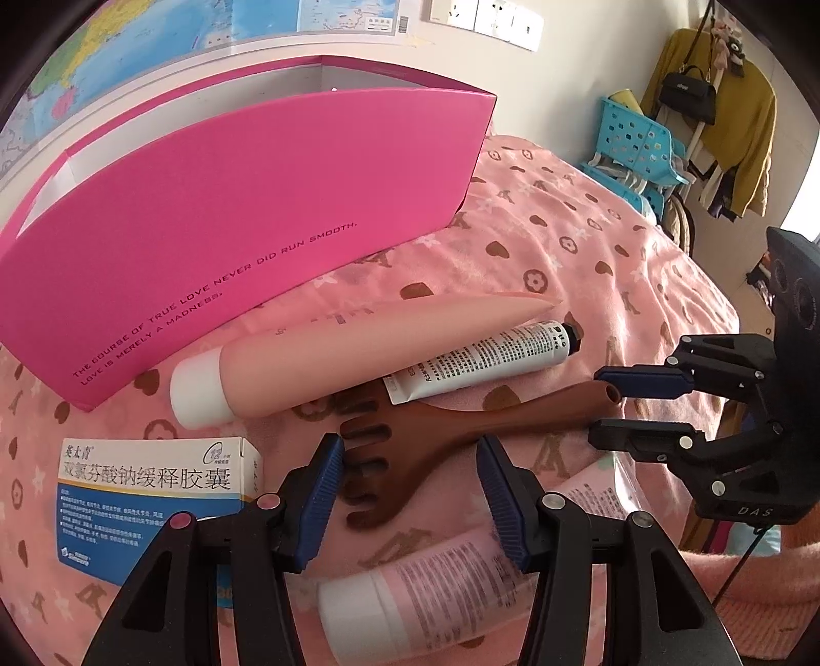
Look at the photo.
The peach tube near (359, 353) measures 2.4 cm across.
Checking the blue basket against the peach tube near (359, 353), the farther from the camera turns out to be the blue basket.
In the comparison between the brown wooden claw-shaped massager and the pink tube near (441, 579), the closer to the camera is the pink tube.
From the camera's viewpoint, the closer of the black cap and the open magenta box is the open magenta box.
